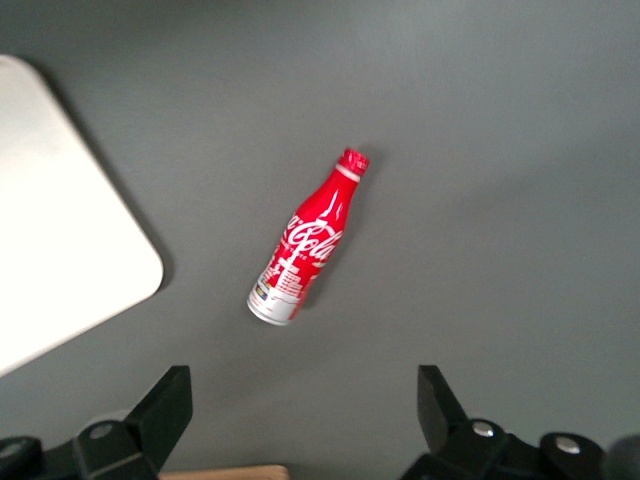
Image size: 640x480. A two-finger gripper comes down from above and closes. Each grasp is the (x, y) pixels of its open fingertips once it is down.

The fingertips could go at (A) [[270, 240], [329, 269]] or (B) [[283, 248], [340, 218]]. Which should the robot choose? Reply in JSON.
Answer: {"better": "A", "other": "too_narrow"}

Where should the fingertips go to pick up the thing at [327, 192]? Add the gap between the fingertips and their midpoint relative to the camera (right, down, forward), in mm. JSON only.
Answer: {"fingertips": [[278, 220], [340, 253]], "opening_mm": 70, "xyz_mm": [-15, -3, 385]}

